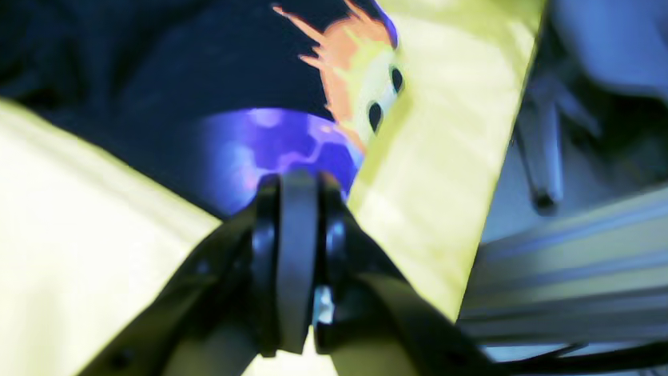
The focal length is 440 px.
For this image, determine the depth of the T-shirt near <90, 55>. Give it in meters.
0.208 meters from the camera.
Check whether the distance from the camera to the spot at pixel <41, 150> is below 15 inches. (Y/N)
Y.
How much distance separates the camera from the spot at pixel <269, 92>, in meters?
0.244 meters.
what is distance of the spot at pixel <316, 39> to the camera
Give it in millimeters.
Estimated at 272 millimeters.
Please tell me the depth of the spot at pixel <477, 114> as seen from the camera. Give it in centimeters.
Its depth is about 33.6 centimeters.
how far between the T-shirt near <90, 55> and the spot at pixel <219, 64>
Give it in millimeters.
65 millimeters
